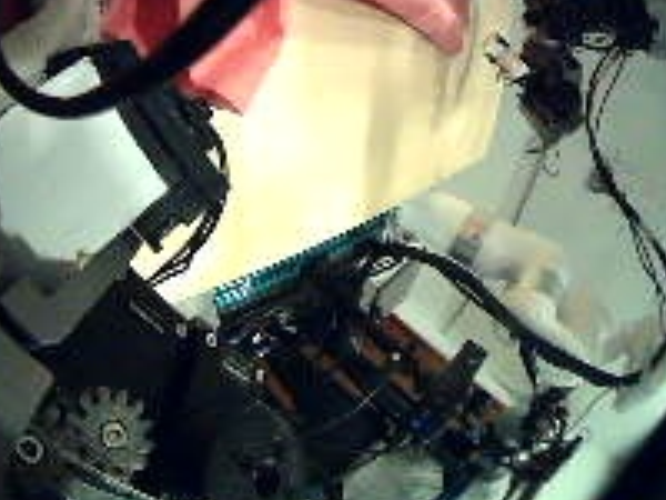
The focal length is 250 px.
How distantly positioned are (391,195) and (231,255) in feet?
0.73

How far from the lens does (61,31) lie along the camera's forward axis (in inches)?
1.41

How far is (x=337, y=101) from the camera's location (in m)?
0.18

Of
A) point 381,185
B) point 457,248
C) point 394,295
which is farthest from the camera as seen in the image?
point 394,295

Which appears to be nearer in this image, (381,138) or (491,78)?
(381,138)

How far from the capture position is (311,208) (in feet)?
0.76

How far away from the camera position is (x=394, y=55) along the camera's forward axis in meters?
0.19

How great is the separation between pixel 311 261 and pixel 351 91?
24.7 cm

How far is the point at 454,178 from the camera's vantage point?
1.16 meters

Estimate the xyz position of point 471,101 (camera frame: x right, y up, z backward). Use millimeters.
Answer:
(268, 245, -388)

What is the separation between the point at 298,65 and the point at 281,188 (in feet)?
0.31

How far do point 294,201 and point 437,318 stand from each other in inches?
63.80

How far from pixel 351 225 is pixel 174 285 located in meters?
0.20

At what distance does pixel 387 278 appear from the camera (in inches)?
49.41

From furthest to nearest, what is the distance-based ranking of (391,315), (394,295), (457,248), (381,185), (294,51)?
1. (391,315)
2. (394,295)
3. (457,248)
4. (381,185)
5. (294,51)

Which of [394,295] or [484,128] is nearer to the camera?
[484,128]

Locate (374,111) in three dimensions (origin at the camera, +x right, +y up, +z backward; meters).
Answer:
(0.044, 0.126, -0.216)

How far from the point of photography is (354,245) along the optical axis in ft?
1.42

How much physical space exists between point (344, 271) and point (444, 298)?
1.30 meters

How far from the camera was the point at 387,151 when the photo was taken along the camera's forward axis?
0.883 feet

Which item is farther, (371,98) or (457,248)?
(457,248)

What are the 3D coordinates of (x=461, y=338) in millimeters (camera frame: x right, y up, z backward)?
(783, -562, -1503)

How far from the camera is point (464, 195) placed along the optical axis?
1.18 metres
